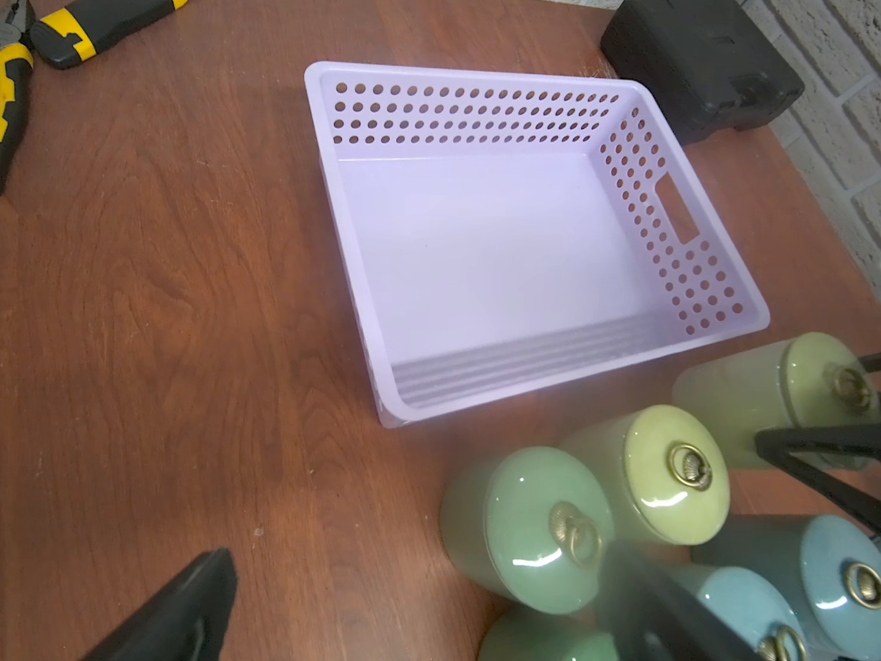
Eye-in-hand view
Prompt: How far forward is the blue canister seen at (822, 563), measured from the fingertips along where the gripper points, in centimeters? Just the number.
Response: 9.9

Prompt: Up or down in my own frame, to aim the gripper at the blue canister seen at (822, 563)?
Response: down

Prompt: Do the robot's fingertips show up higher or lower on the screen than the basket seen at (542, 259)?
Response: lower

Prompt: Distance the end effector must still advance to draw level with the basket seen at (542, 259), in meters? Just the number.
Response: 0.310

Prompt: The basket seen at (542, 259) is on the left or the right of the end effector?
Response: right

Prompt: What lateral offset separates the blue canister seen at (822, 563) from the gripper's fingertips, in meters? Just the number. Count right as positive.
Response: +0.252

